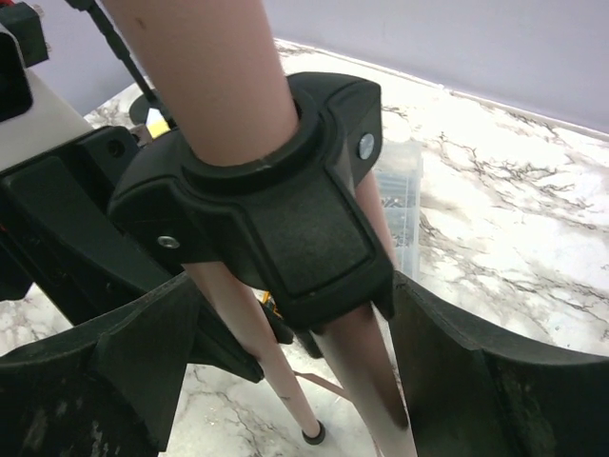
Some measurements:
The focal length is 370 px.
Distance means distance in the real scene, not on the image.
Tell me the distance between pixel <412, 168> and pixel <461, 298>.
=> 6.6 inches.
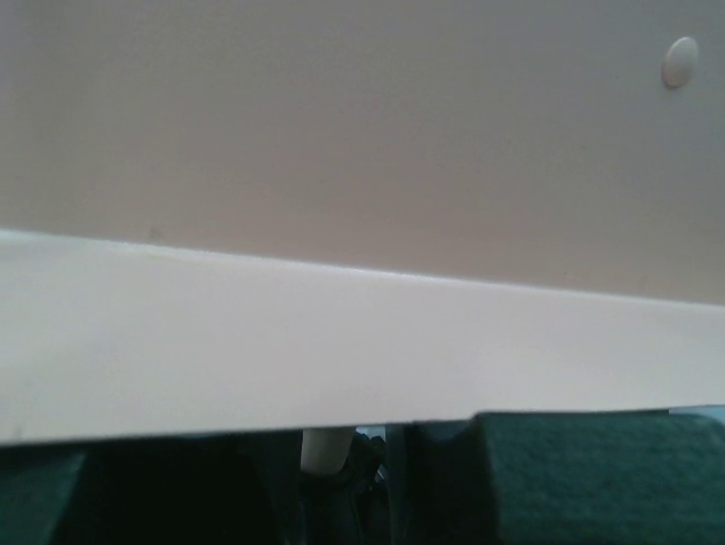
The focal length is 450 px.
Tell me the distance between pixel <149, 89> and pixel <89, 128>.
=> 0.4 inches.
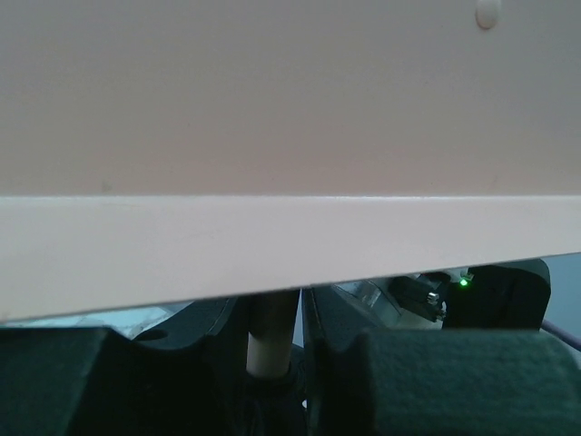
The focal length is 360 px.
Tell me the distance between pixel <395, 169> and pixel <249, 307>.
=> 2.1 inches.
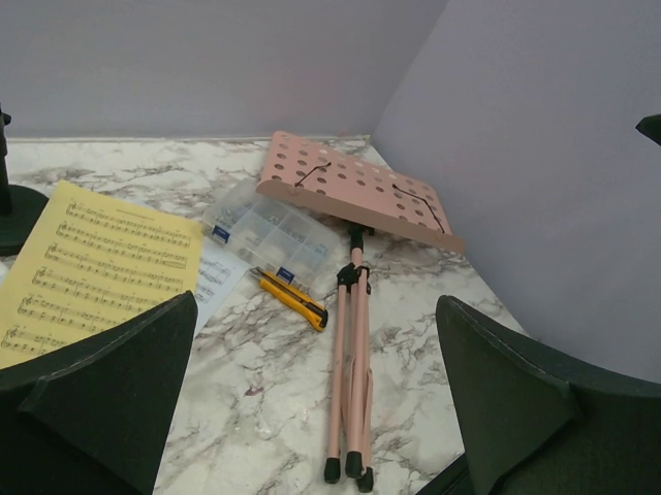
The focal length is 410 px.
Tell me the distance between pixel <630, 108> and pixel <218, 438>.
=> 32.0 inches.
